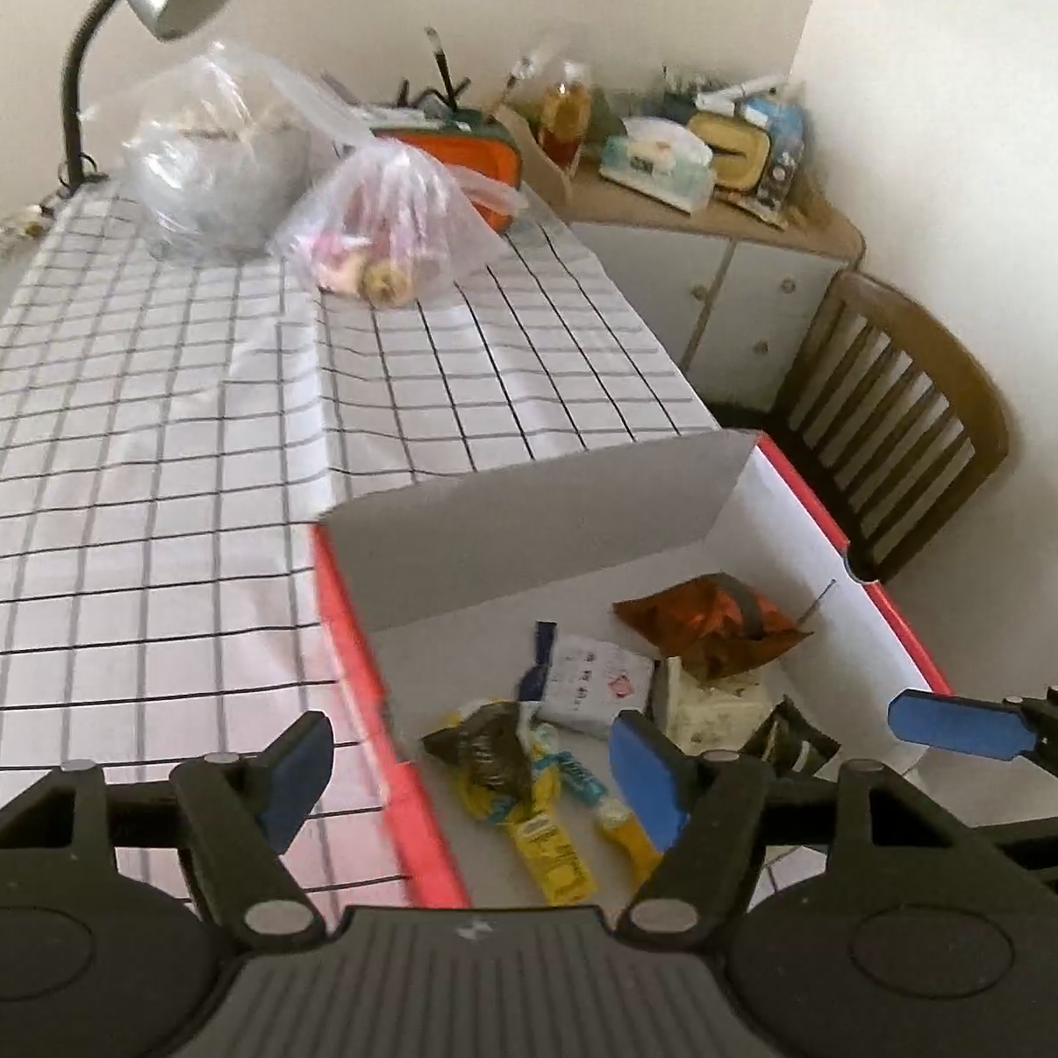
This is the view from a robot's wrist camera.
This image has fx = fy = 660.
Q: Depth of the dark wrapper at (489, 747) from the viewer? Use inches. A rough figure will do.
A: approximately 12 inches
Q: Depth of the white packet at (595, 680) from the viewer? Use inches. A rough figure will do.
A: approximately 14 inches
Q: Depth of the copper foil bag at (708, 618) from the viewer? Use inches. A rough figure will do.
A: approximately 13 inches
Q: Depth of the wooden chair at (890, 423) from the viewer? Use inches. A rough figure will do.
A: approximately 36 inches
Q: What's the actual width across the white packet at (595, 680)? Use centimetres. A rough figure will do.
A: approximately 6 centimetres
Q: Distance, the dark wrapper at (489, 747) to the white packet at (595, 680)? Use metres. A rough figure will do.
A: approximately 0.09 metres
